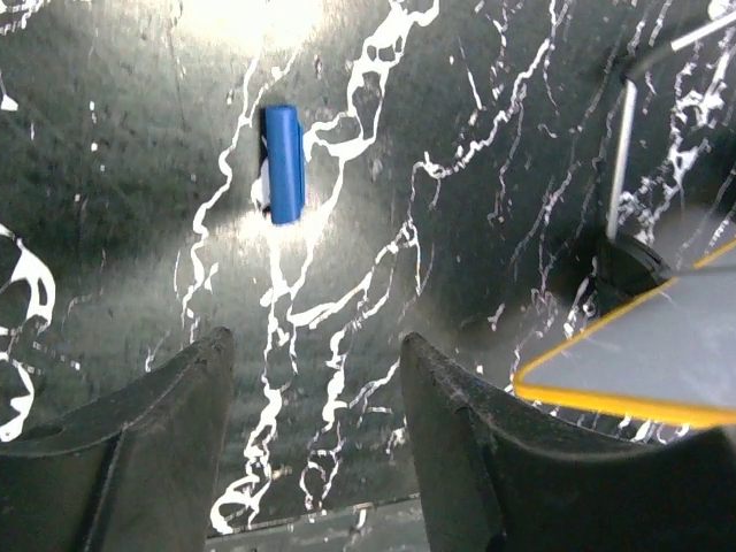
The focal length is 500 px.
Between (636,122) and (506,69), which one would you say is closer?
(506,69)

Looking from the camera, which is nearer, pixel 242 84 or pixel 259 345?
pixel 242 84

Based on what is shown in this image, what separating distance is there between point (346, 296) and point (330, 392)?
0.176 feet

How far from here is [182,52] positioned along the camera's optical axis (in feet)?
0.496

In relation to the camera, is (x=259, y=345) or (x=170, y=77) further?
(x=259, y=345)

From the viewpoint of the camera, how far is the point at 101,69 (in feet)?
0.466

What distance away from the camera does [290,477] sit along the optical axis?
10.14 inches

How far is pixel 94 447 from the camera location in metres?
0.063

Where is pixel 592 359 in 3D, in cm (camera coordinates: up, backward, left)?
(-3.9, -23.9, -10.3)

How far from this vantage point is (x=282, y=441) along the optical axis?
244 millimetres

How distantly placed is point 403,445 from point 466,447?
22.4cm

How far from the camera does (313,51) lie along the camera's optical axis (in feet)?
0.566

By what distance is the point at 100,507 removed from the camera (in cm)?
6.3

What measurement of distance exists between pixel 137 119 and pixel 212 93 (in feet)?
0.084

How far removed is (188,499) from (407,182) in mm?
156

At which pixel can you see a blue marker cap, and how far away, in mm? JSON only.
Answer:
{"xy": [281, 161], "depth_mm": 176}

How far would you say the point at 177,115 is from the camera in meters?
0.158

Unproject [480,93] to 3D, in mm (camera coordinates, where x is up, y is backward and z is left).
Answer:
(78, -217, -47)
